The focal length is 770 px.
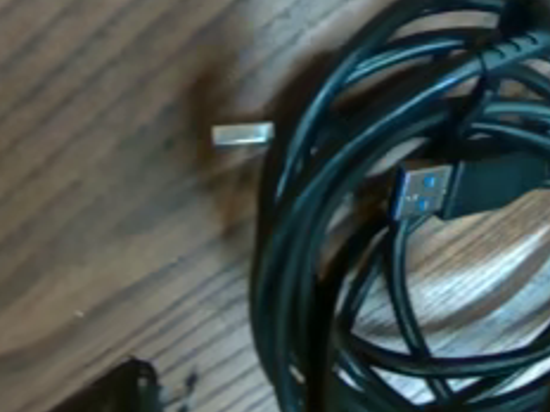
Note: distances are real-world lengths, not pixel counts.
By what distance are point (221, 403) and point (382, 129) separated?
8.7 cm

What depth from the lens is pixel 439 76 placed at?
15.7 cm

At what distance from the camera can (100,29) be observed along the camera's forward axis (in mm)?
169

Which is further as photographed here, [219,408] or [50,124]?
[219,408]

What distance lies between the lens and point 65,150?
0.18 meters

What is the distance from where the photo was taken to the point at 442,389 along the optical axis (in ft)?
0.66

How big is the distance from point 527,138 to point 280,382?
0.251 ft

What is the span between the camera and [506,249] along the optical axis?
20.1 centimetres

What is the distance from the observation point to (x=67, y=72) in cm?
17.2

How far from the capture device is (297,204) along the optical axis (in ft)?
0.54

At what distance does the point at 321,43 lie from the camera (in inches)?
6.90

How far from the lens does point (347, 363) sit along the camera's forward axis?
185 millimetres

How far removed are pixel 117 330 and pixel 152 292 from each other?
1.2 cm

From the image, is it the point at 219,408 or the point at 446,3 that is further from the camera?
the point at 219,408

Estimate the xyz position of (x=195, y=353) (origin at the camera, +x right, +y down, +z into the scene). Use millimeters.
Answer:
(-18, 36, 200)

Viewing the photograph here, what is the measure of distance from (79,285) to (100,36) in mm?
58

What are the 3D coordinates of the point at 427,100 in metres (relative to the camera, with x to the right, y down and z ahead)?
(0.032, -0.022, 0.159)

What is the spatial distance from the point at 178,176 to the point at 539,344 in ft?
0.33

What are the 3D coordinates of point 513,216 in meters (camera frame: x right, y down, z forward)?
(0.063, 0.003, 0.198)

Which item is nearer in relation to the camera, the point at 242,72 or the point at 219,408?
the point at 242,72

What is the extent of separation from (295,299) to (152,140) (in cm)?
4.8
